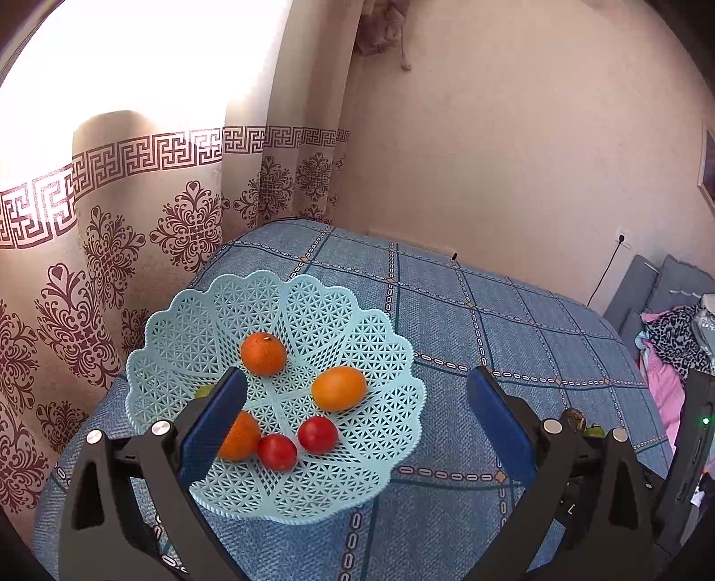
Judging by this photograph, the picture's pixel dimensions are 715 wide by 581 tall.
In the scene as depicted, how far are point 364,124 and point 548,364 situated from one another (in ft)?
3.489

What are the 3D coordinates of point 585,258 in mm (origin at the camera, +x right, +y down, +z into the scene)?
(1206, -181, 1052)

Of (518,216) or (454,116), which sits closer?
(454,116)

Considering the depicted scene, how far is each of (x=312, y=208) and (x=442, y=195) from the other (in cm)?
59.5

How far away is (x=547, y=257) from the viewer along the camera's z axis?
1.105 metres

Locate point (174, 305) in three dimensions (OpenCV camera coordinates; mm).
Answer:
(-152, 11, 196)

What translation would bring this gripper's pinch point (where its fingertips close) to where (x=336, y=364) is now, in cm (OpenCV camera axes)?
(-1.6, 3.1, 11.7)

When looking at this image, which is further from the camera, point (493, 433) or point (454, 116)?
point (454, 116)

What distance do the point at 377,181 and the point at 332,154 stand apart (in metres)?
0.411

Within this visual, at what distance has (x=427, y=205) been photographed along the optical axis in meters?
1.116

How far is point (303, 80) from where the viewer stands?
448mm

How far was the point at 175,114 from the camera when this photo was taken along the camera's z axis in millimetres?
237

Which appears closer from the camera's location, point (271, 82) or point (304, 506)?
point (304, 506)

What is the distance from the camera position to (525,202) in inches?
39.66

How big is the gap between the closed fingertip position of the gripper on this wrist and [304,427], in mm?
83

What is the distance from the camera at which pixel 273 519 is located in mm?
100

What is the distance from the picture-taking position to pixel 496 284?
482 mm

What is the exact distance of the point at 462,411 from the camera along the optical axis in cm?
24.1

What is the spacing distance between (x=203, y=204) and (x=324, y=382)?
0.296 m

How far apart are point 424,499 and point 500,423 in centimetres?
14.0

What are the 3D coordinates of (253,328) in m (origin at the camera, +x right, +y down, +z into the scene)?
(-0.097, 0.034, 0.252)

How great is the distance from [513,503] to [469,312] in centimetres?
27.2

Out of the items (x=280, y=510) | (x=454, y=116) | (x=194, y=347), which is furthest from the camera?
(x=454, y=116)

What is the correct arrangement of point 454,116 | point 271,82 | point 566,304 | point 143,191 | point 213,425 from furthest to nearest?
point 454,116 → point 566,304 → point 271,82 → point 143,191 → point 213,425

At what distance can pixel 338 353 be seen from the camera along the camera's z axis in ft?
0.830

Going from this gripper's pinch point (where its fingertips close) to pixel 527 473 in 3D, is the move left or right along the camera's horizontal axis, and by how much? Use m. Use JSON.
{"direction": "right", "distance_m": 0.050}

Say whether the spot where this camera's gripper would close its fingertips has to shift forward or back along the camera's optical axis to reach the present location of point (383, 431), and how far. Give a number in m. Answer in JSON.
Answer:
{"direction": "forward", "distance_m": 0.051}
